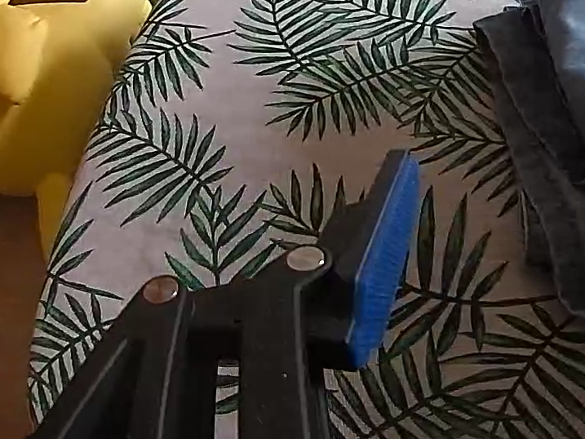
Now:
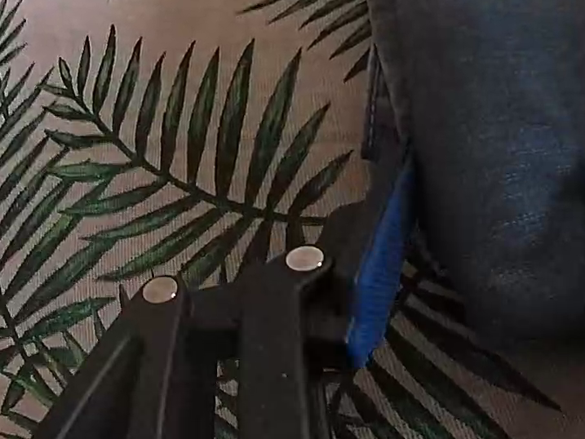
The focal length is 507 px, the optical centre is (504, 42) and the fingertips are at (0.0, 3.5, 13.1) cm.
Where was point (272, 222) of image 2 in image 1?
[461, 305]
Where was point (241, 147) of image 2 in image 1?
[434, 257]
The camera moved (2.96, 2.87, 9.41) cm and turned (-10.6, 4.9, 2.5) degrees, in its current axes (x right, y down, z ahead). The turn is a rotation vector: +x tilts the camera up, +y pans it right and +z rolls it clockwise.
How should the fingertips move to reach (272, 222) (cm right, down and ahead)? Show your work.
Match in image 1: (461, 305)
Lens distortion: too large to triangulate
Depth by eye ≈ 11.9 cm
Right of the camera ≈ -6.2 cm
Down from the camera ≈ 4.8 cm
From the fingertips = (right, down, depth) - fingertips = (-6.2, 4.8, 11.9) - (0.0, 3.5, 13.1) = (-6.2, 1.3, -1.2) cm
Between the fingers? no
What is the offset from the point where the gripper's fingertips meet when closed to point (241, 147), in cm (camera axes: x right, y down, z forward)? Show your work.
Match in image 1: (434, 257)
Lens distortion: too large to triangulate
Depth by eye ≈ 13.1 cm
Right of the camera ≈ -7.7 cm
Down from the camera ≈ 3.0 cm
From the fingertips = (right, down, depth) - fingertips = (-7.7, 3.0, 13.1) - (0.0, 3.5, 13.1) = (-7.7, -0.5, 0.0) cm
Between the fingers? no
